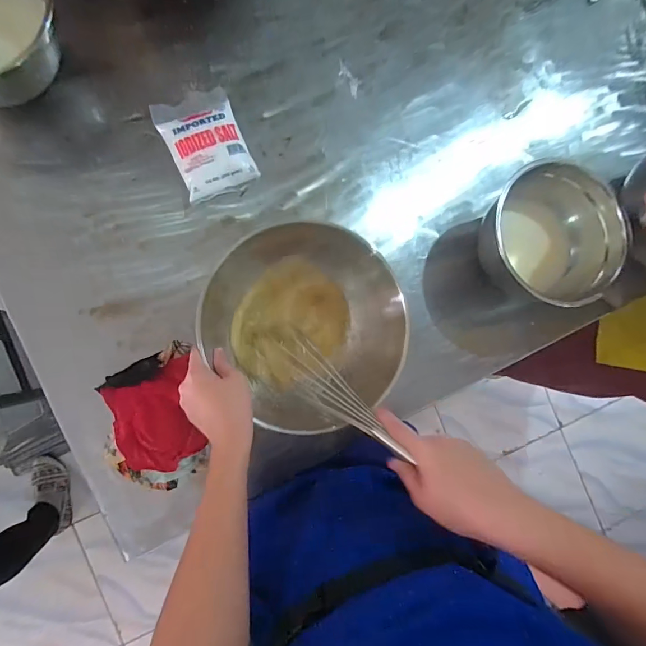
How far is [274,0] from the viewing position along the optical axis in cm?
59.1

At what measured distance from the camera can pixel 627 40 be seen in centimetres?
67.5

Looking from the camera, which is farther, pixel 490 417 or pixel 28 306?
pixel 490 417

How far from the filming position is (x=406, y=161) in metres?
0.610

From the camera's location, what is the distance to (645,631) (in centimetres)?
24.5

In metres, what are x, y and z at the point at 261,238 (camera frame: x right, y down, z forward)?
(-0.071, -0.094, 0.445)

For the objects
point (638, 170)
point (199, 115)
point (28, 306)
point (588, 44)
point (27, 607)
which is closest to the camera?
point (28, 306)

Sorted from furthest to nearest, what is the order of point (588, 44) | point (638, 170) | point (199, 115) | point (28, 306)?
point (588, 44), point (638, 170), point (199, 115), point (28, 306)

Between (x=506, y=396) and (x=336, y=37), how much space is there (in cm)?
117.8

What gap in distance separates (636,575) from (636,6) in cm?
84.0

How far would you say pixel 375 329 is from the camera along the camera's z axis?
512 mm

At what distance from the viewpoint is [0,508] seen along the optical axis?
114.7 centimetres

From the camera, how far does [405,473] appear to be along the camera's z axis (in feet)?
1.175

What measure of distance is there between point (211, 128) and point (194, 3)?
19.3 cm

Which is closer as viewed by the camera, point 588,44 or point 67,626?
point 588,44

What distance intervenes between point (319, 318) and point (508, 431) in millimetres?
1108

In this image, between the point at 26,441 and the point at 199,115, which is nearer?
the point at 199,115

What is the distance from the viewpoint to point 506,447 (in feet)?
4.474

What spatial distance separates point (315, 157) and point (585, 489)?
150.2cm

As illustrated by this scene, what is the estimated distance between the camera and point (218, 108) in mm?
538

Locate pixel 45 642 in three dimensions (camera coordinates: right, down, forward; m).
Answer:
(-0.812, 0.932, 1.074)

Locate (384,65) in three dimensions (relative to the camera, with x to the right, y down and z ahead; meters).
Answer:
(0.091, -0.388, 0.618)

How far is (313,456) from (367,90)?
1.741 ft
